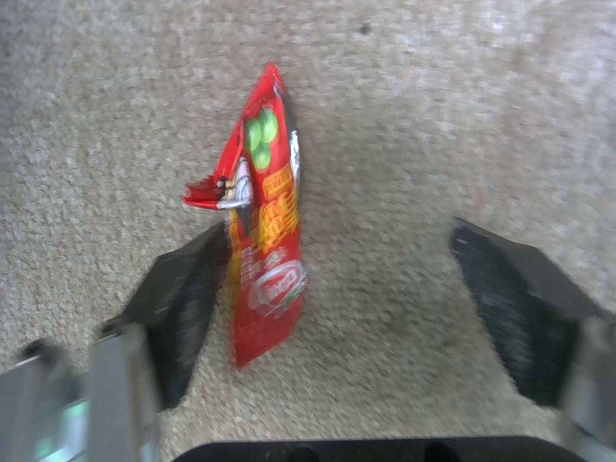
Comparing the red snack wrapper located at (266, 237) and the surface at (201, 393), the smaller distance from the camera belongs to the red snack wrapper located at (266, 237).
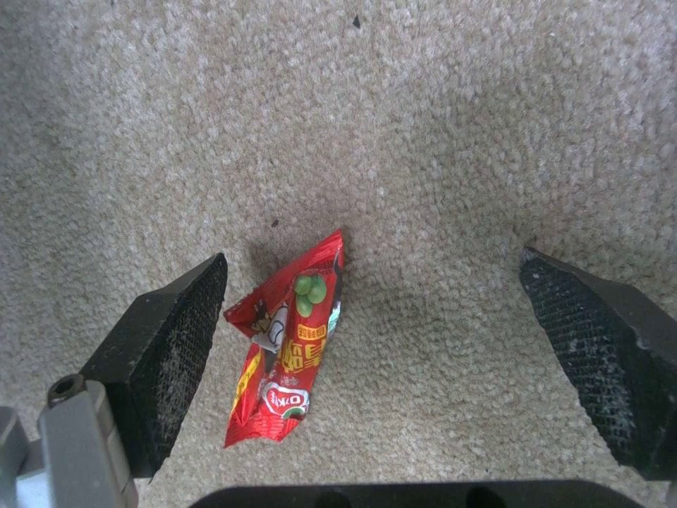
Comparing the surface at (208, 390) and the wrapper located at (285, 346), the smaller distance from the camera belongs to the wrapper located at (285, 346).
